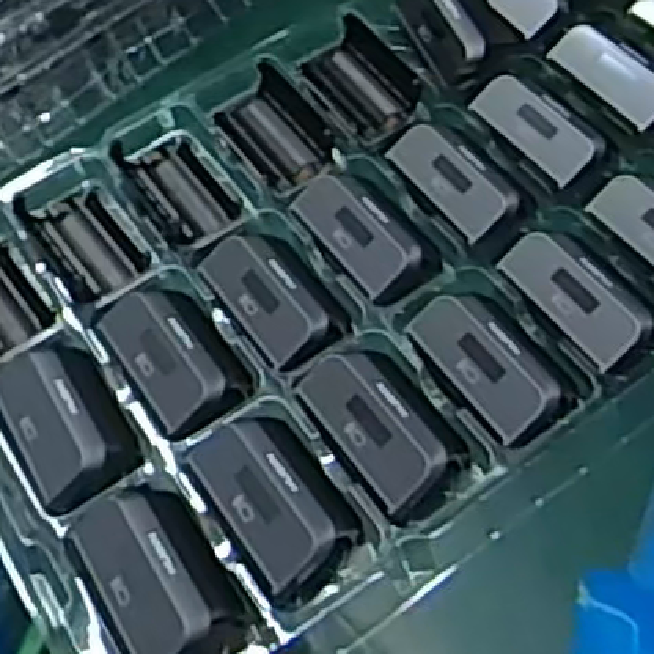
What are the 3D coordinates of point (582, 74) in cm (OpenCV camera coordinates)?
(14.3, -14.1, 58.8)

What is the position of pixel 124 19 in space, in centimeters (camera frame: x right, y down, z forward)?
(-12.1, -18.3, 62.2)

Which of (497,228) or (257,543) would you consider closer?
(257,543)

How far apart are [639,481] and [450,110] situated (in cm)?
22.3

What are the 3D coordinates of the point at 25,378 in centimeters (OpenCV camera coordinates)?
(-14.1, 2.3, 50.9)

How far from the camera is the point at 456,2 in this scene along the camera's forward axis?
0.598 m

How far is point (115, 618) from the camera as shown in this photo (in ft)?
1.489

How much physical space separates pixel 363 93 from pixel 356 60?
0.024 m

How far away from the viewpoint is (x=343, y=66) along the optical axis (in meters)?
0.616

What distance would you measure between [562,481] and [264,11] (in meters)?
0.358

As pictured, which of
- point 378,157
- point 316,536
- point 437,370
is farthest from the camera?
point 378,157

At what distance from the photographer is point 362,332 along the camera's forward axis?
1.732ft

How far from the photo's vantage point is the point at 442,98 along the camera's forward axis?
605 millimetres

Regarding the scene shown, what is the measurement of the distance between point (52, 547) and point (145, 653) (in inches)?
2.46

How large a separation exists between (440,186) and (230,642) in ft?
0.790

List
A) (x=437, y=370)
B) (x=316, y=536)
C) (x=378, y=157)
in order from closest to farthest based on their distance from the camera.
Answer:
(x=316, y=536) → (x=437, y=370) → (x=378, y=157)

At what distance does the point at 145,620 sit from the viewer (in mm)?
449

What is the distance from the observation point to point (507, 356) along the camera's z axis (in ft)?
1.607

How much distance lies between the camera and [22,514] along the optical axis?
482mm

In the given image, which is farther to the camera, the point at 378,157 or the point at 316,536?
the point at 378,157

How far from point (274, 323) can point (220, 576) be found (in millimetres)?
118

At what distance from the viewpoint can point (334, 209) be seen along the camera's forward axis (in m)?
0.548
